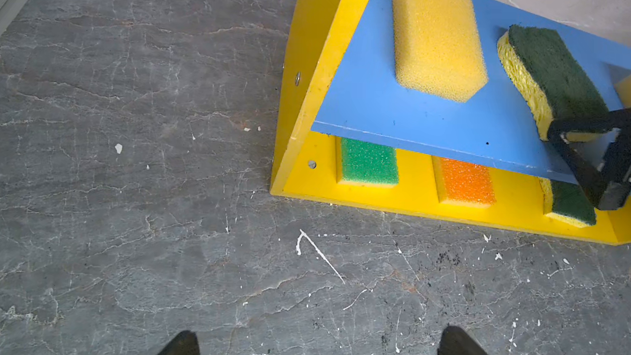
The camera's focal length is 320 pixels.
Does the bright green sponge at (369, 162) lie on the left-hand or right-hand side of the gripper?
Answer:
right
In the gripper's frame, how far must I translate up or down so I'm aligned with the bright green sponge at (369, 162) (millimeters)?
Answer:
65 mm down
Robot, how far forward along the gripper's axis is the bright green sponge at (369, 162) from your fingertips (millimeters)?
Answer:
263 mm
